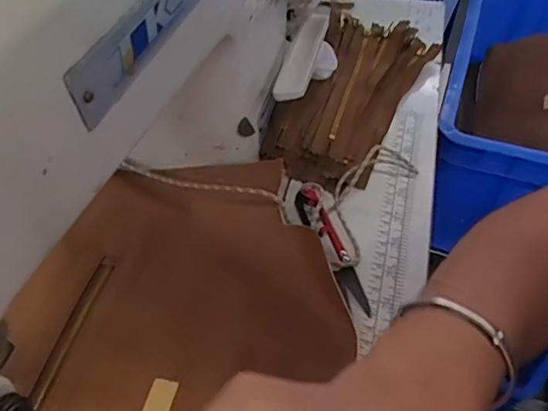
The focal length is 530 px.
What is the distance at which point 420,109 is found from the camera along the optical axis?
469mm

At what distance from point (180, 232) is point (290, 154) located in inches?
4.28

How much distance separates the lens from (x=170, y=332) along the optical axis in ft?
1.053

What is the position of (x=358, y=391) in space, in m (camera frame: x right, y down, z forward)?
(0.034, 0.074, 0.210)

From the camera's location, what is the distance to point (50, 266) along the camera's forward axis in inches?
13.88

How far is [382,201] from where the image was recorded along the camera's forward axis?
0.404 metres

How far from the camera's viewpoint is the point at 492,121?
0.809 metres

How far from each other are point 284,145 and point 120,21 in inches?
9.07

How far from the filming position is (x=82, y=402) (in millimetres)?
292

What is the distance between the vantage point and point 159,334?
1.050 feet

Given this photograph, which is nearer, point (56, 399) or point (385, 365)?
point (385, 365)

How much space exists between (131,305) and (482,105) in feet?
2.089

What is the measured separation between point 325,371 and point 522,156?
35.2 cm

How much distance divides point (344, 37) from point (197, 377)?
352 millimetres

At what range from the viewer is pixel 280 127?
43.1 cm

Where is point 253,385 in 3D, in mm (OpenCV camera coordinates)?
(-8, 65, 190)

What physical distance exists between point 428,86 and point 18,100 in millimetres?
414

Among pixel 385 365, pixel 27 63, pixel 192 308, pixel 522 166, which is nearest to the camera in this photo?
pixel 27 63

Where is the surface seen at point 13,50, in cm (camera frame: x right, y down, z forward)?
(-7.8, -4.7, 15.9)

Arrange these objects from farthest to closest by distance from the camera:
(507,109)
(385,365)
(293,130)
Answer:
(507,109) > (293,130) > (385,365)

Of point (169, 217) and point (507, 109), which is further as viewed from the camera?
point (507, 109)

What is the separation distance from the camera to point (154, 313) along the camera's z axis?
1.079ft

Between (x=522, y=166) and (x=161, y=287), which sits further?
(x=522, y=166)
